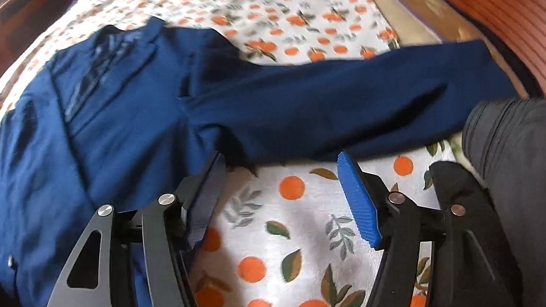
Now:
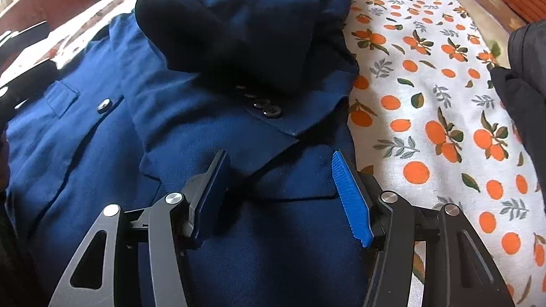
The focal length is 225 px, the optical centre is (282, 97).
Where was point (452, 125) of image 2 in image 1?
[347, 287]
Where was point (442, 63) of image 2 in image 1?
hidden
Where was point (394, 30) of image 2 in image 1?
hidden
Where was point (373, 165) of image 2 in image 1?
out of view
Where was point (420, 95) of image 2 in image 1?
[298, 251]
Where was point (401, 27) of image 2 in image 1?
hidden
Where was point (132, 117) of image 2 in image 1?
out of view
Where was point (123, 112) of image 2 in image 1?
out of view
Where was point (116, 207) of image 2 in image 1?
on the gripper
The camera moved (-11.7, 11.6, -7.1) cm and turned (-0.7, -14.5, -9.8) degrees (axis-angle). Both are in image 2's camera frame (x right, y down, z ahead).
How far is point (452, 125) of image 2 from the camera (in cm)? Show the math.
Match in image 1: (347, 287)
Lens distortion: too large to triangulate
Estimated depth ≈ 17.4 cm
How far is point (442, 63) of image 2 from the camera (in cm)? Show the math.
Match in image 1: hidden, so can't triangulate
Estimated depth ≈ 24.3 cm
